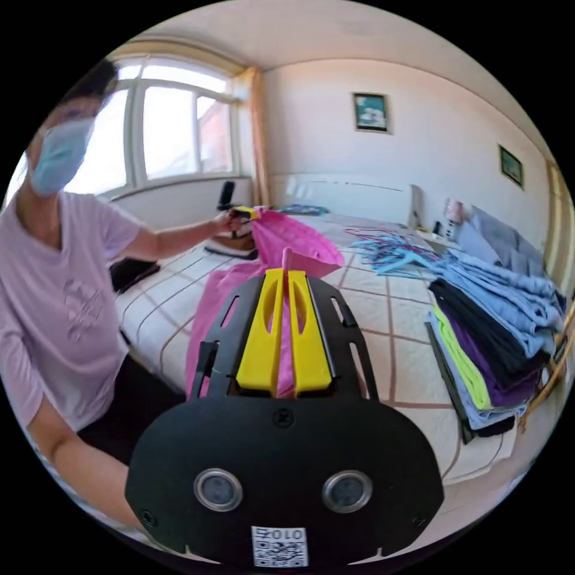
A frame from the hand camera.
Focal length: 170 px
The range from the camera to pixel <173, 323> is forty-four centimetres.
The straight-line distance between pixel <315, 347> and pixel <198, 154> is two hundred fourteen centimetres.
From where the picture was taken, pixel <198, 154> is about one hundred twenty-six centimetres away.
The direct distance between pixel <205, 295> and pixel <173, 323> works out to fourteen centimetres.
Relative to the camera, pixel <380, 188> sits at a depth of one hundred fifty-two centimetres.
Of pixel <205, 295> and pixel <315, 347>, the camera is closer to pixel <315, 347>.
